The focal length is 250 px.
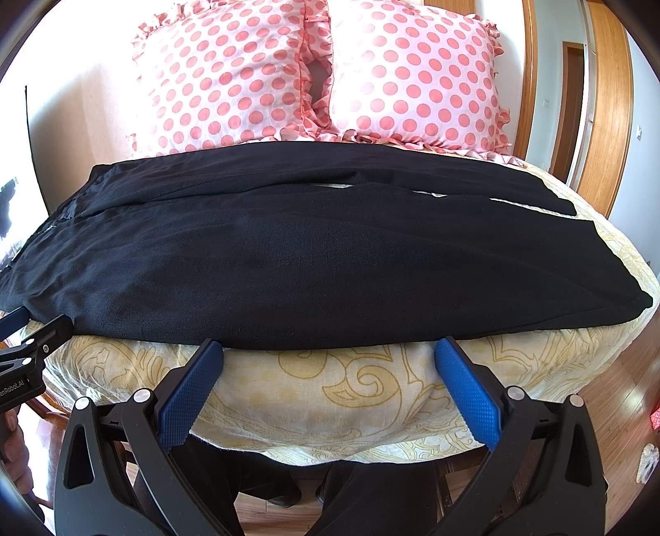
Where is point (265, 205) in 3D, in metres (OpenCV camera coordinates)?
(-0.054, -0.055, 0.209)

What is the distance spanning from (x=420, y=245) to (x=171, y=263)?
158 mm

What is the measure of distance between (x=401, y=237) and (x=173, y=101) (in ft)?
1.83

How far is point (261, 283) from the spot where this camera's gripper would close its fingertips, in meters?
0.05

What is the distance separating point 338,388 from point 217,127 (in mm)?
543

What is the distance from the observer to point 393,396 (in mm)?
97

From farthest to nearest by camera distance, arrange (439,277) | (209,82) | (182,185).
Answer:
(209,82) → (182,185) → (439,277)

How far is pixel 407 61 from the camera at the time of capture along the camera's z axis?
34.6 centimetres

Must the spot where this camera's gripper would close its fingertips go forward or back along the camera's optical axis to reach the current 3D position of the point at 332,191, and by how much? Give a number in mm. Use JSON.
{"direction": "forward", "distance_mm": 95}

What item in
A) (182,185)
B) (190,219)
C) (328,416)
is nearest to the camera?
(328,416)

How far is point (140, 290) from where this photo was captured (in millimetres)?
126

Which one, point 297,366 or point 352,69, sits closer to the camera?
point 297,366

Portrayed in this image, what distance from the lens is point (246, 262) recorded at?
0.485 ft

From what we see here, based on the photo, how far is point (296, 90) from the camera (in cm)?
48.0

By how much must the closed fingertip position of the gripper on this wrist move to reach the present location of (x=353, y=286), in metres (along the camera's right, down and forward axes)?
(0.011, -0.028, 0.000)

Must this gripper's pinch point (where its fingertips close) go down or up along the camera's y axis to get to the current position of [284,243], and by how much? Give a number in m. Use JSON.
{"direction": "up", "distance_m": 0.053}

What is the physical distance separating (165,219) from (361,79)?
443 mm

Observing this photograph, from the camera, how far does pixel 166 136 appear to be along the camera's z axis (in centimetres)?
41.2

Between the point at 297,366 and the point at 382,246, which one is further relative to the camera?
the point at 382,246

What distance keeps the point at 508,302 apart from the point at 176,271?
0.20 m

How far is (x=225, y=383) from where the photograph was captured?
99 mm

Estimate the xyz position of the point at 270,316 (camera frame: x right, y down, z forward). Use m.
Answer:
(-0.027, 0.022, 0.113)

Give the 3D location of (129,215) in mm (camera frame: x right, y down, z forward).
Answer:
(-240, -66, 232)

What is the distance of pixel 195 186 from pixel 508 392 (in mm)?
306

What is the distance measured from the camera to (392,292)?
0.13 m

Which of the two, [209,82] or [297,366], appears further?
[209,82]

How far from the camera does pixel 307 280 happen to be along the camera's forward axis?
5.26 inches
